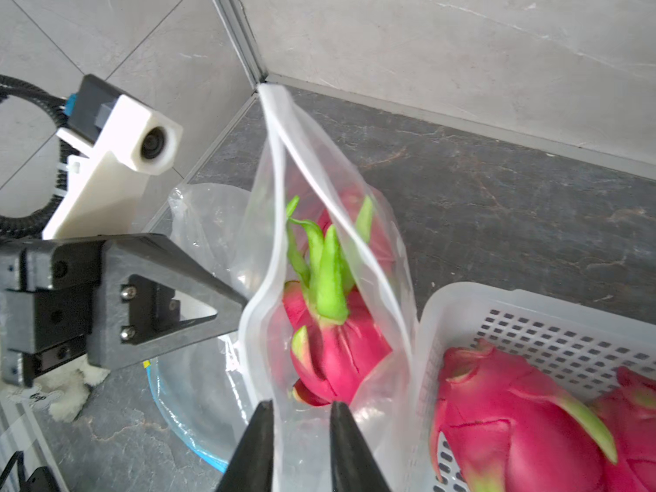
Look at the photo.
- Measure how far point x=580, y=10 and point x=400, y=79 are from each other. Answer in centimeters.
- Approx. 21.9 cm.
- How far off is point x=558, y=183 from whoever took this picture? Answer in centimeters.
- Approx. 39.2 cm.
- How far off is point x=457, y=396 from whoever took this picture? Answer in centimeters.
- Approx. 24.4 cm.
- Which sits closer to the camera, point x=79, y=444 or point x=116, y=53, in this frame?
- Point x=79, y=444.
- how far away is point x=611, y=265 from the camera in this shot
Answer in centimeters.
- Approx. 34.4 cm.
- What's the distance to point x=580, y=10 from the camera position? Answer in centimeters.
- Approx. 30.9 cm.
